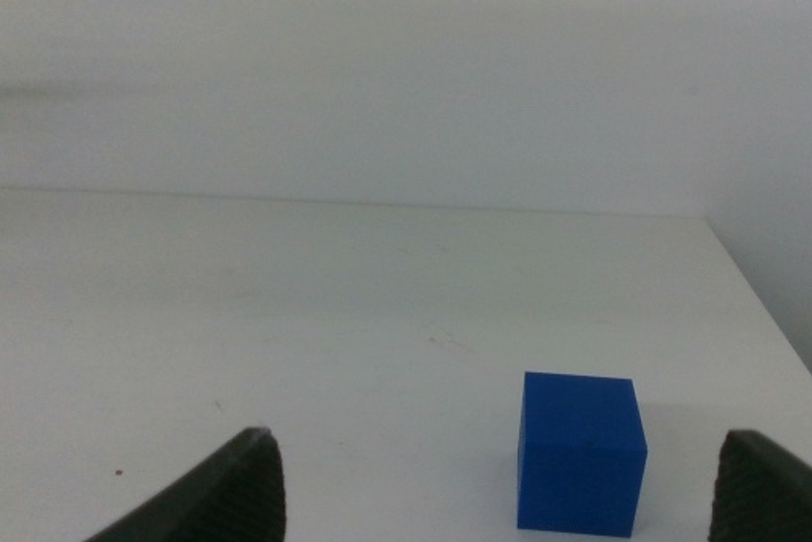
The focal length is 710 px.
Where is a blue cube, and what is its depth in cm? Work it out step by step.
Pixel: (580, 452)
Edge pixels: (576, 532), (588, 376)
Size in the image = sqrt((588 - 576)**2 + (532 - 376)**2) = 156 px
Physical size ~ 6.8 cm
Distance from the camera = focal length * physical size / size in the image = 710 * 6.8 / 156 = 30.9 cm
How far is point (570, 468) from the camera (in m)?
0.29
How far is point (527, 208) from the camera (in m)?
0.65
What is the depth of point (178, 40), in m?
0.59
